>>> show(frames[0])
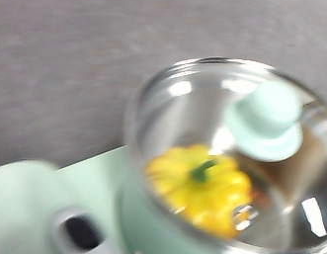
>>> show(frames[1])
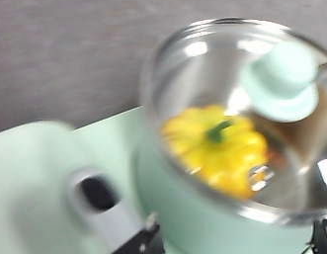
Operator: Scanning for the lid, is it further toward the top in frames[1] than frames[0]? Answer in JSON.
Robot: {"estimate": "yes"}
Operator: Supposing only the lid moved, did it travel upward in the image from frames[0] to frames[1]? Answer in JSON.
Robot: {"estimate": "yes"}
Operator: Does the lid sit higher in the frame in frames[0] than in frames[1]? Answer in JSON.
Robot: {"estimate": "no"}
